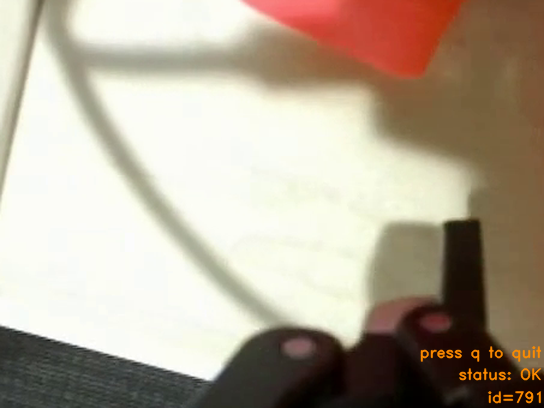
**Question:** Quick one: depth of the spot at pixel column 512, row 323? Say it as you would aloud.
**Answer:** twenty-two centimetres

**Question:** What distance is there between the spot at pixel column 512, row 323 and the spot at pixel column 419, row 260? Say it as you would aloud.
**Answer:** three centimetres

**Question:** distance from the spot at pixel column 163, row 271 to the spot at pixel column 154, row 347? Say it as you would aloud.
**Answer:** two centimetres

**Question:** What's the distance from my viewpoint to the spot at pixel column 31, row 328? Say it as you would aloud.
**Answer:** twenty-four centimetres

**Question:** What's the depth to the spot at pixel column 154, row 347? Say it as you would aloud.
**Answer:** twenty-four centimetres

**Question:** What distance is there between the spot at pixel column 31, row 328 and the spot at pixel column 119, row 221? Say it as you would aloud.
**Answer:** four centimetres

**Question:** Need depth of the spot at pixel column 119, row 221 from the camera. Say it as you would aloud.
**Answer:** twenty-two centimetres

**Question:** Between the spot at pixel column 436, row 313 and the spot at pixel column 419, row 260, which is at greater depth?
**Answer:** the spot at pixel column 419, row 260

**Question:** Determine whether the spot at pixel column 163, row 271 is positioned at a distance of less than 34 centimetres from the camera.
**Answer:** yes

